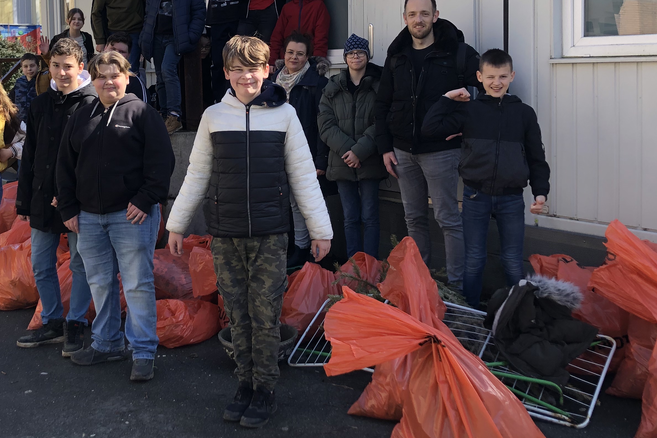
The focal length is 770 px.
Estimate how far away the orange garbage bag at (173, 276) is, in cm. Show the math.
Endpoints: (166, 247), (166, 298)
Physical span ≈ 34.1 cm
Span in pixels = 298 - 247 = 51 px
Depth = focal length * physical span / span in pixels = 770 * 34.1 / 51 = 514.8 cm
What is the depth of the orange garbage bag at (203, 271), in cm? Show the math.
Endpoints: (197, 246), (204, 295)
Physical span ≈ 31.9 cm
Span in pixels = sqrt((204 - 197)^2 + (295 - 246)^2) = 49 px
Depth = focal length * physical span / span in pixels = 770 * 31.9 / 49 = 501.3 cm
